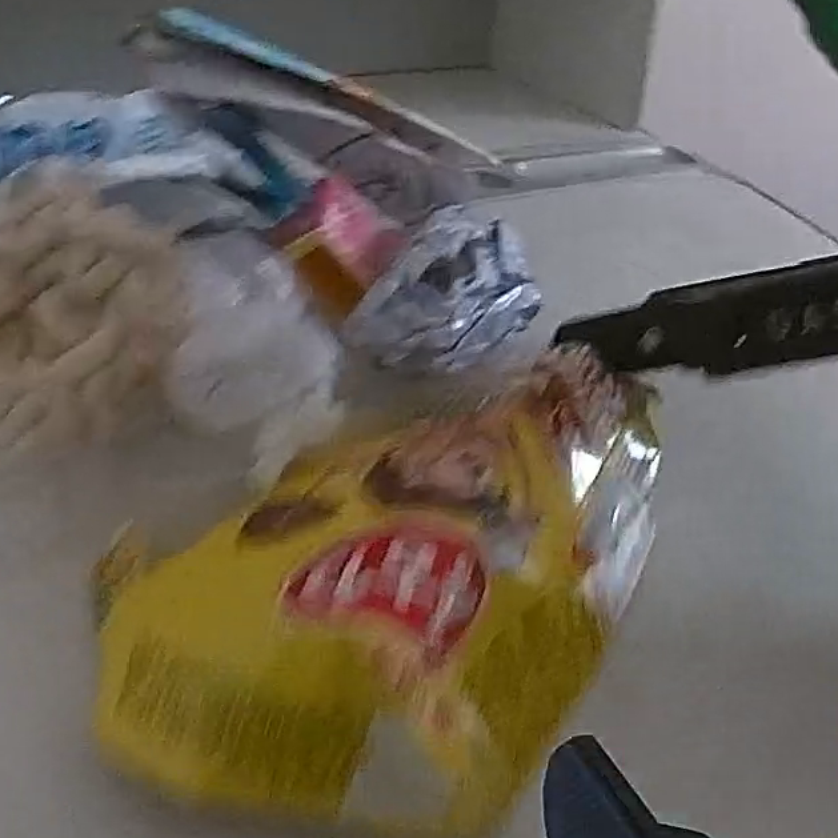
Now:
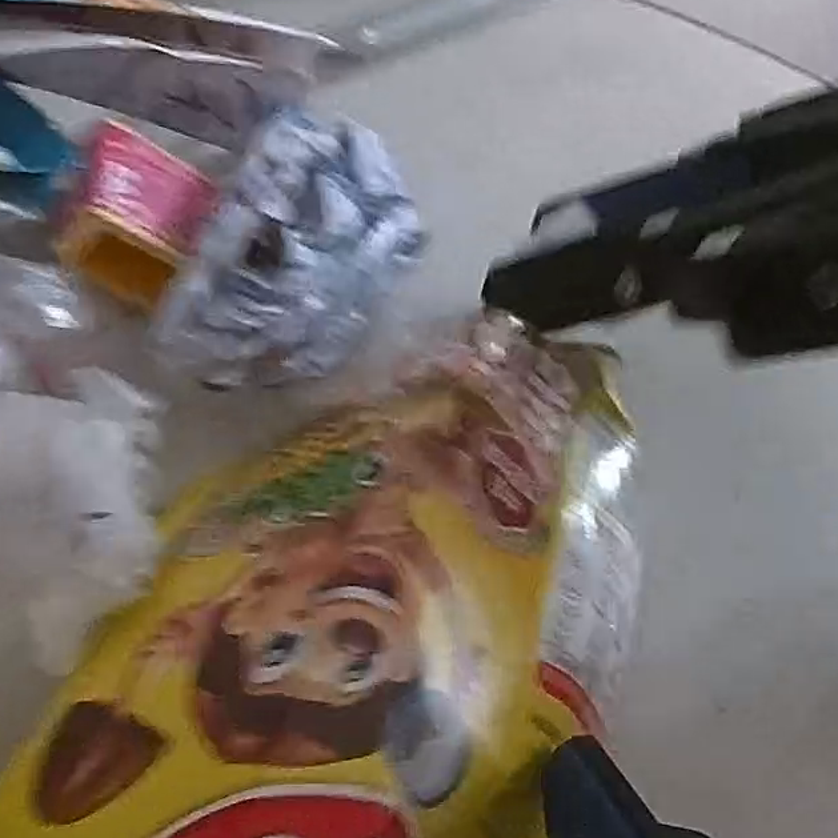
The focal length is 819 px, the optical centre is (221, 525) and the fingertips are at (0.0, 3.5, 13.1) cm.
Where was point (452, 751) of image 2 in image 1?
[516, 549]
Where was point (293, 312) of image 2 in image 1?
[446, 326]
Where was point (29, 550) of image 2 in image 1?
[271, 393]
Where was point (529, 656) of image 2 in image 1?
[571, 535]
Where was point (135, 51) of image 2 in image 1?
[358, 131]
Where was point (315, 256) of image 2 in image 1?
[466, 295]
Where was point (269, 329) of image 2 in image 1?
[429, 331]
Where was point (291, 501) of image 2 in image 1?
[436, 410]
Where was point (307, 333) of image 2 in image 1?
[452, 343]
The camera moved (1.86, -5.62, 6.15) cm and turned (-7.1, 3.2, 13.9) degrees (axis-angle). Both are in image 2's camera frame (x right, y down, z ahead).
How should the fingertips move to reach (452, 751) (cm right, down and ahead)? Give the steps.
In image 1: (516, 549)
Lens distortion: significant, but it mostly cancels in the depth
Without the rotation = (516, 549) rotated by (7.1, -3.2, -13.9) degrees = (453, 383)
Parallax in y = 383 − 751 = -368 px
Pixels from centre = 383 − 525 = -142 px
Depth = (focal length × move down − pixels from centre × move ahead) / parallax = (819 × (-5.62) − (-142) × 6.15) / (-368) = (-4602.78 − (-873.3)) / (-368) = -3729.48 / (-368) = 10.1 cm
Right of the camera ≈ 3.0 cm
Down from the camera ≈ 2.9 cm
Offset = (right, down, depth) − fingertips = (3.0, 2.9, 10.1) − (0.0, 3.5, 13.1) = (3.0, -0.6, -3.0) cm
If I closed now, would that point be between the fingertips? maybe
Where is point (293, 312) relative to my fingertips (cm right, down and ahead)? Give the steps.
In image 1: (446, 326)
Lens distortion: too large to triangulate
Depth by eye ≈ 15.7 cm
Right of the camera = (x − centre x) × depth / focal length = (293 − 221) × 15.7 / 819 = 1.4 cm
Down from the camera = (y − centre y) × depth / focal length = (312 − 525) × 15.7 / 819 = -4.1 cm
Offset = (right, down, depth) − fingertips = (1.4, -4.1, 15.7) − (0.0, 3.5, 13.1) = (1.4, -7.6, 2.6) cm
If I closed now, would that point be between the fingertips? no
